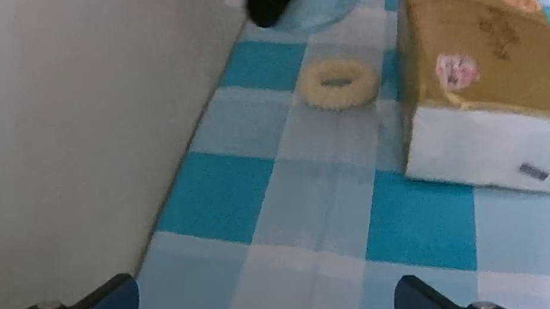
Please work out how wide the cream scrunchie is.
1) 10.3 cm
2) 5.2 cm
2
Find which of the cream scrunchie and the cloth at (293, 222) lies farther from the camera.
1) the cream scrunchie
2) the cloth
1
